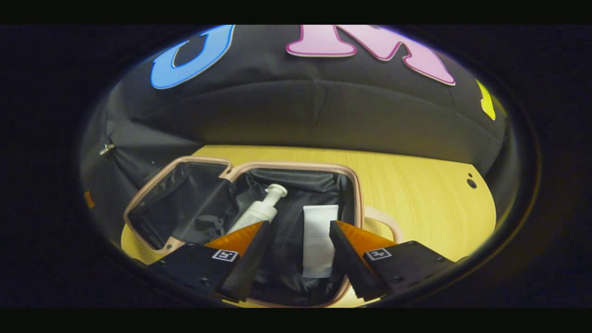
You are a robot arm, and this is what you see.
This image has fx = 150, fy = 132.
Compute the depth of the yellow table at x=416, y=194 in camera coordinates. Give it in centimetres. Answer: Roughly 25.4 cm.
What's the camera's distance to the white pump bottle at x=261, y=210, in centimetres? Answer: Roughly 22.2 cm.
I'm checking: the suitcase at x=240, y=172 further than 60 cm from the camera? True or false? Answer: False.
